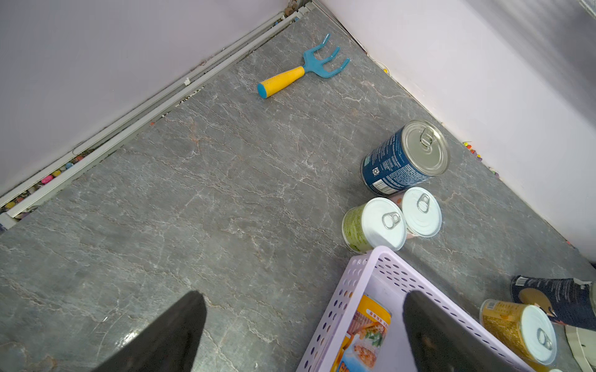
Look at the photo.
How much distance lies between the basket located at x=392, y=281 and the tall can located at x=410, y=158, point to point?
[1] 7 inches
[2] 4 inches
[1]
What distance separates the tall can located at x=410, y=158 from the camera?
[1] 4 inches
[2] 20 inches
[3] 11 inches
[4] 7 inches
[3]
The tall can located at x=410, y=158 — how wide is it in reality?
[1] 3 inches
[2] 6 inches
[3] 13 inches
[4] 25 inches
[1]
